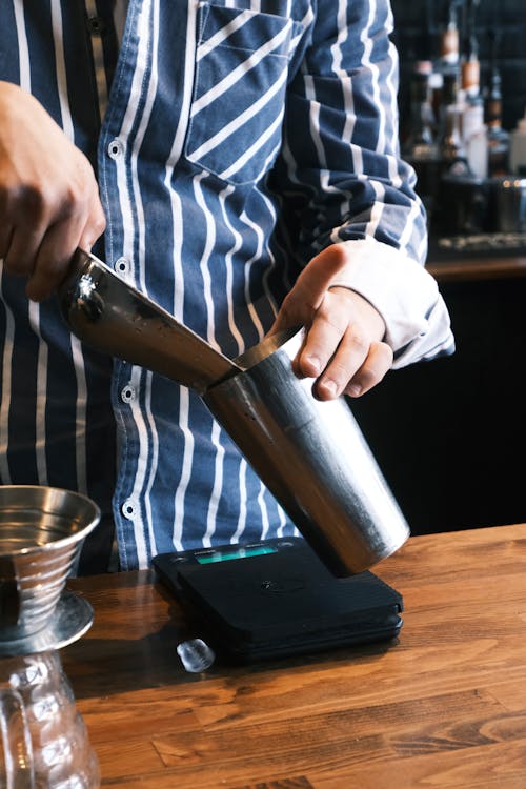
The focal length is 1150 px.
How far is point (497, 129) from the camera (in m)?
3.178
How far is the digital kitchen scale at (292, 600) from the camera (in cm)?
96.9
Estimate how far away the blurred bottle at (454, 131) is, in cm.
304.3
